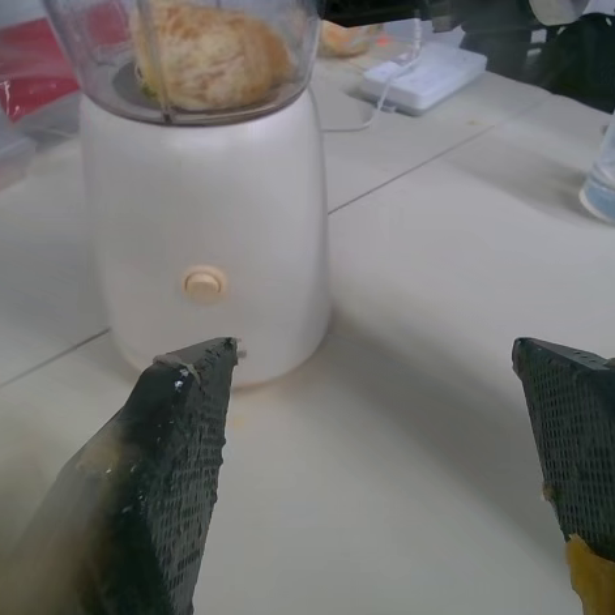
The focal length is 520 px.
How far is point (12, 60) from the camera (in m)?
0.447
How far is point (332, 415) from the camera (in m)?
0.283
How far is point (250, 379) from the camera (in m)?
0.282
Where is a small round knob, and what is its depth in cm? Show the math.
Position in the image: (206, 281)
Edge pixels: (183, 282), (224, 287)
Apparent size = √((224 - 183)² + (287 - 282)²) = 41 px
Physical size ≈ 2.0 cm
Depth = focal length · physical size / apparent size = 520 · 2.0 / 41 = 25.4 cm
